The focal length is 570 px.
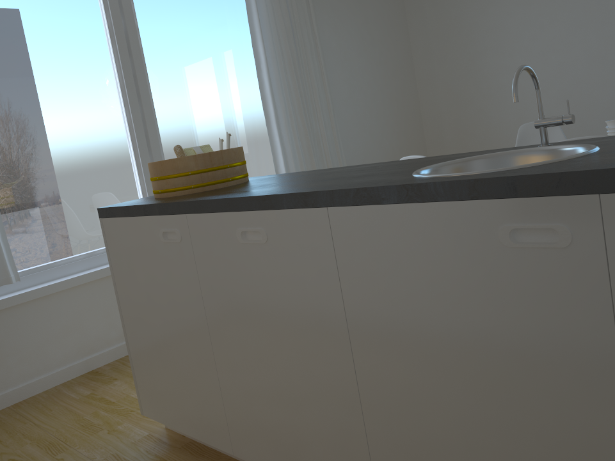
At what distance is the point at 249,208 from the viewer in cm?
155

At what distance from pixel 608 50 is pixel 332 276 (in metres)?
4.06

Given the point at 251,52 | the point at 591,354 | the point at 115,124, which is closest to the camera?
the point at 591,354

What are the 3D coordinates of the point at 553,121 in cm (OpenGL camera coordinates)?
(63, 28, -145)

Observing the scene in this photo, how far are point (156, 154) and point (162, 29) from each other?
2.76ft

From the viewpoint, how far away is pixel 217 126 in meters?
3.96

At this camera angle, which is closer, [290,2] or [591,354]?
[591,354]

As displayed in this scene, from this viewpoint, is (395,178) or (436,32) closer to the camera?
(395,178)

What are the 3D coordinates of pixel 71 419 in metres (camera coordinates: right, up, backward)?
(-1.08, -0.86, -2.63)

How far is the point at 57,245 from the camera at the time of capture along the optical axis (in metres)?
3.18

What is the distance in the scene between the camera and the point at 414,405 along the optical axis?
131 centimetres

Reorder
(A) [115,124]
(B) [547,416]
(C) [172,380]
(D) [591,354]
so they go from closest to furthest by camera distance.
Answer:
(D) [591,354] < (B) [547,416] < (C) [172,380] < (A) [115,124]

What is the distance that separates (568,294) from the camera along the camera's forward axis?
100 centimetres

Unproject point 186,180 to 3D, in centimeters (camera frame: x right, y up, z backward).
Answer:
(-44, 18, -204)

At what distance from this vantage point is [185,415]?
2.06m

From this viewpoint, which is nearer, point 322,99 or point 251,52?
point 251,52

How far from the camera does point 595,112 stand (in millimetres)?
4554

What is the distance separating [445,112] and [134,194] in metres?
3.24

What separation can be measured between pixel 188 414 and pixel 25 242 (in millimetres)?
1604

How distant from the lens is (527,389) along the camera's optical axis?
1.10 metres

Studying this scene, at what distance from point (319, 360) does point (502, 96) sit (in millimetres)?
4230

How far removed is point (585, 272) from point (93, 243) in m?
2.92

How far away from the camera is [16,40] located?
301cm
